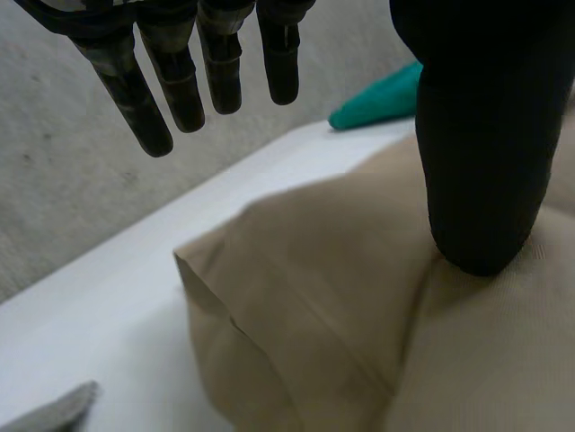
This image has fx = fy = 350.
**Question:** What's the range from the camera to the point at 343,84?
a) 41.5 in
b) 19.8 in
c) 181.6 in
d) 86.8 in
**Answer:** a) 41.5 in

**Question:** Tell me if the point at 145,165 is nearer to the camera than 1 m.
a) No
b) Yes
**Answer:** b) Yes

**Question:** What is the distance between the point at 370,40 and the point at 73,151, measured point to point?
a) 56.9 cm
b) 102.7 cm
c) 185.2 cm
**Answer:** b) 102.7 cm

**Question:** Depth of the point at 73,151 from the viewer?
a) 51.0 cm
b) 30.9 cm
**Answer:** a) 51.0 cm

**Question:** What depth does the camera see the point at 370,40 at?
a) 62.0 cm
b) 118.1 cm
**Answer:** b) 118.1 cm

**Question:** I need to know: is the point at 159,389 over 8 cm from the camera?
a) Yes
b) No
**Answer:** a) Yes

